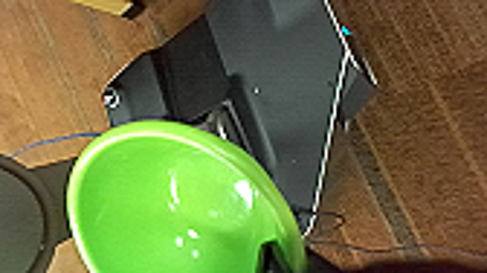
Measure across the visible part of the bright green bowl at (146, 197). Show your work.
Actual size ≈ 12.6 cm
Edge pixels: (68, 197), (282, 197)
Apparent size = 282 - 68 = 214 px
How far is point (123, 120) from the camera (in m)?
0.729
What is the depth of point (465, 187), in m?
0.639
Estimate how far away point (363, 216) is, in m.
0.751
